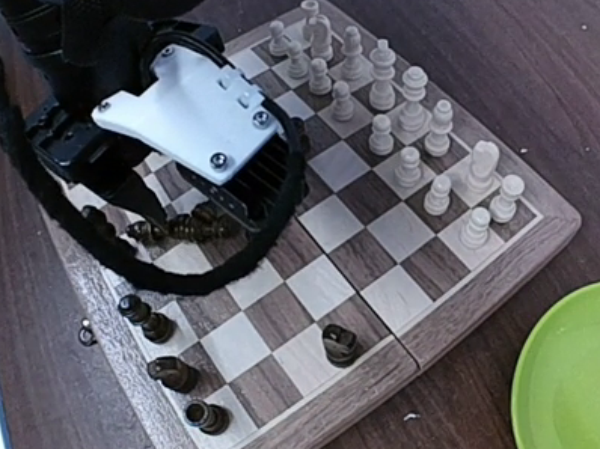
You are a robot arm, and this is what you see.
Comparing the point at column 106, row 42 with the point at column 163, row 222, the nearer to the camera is the point at column 106, row 42.
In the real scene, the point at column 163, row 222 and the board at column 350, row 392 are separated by 5.5 inches, point to point.
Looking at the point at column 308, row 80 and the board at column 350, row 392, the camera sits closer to the board at column 350, row 392.
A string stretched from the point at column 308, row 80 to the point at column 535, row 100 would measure 7.1 inches.
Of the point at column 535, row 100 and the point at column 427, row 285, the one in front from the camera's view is the point at column 427, row 285.
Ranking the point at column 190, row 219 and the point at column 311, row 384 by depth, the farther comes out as the point at column 190, row 219.
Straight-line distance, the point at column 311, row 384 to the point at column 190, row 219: 4.8 inches.
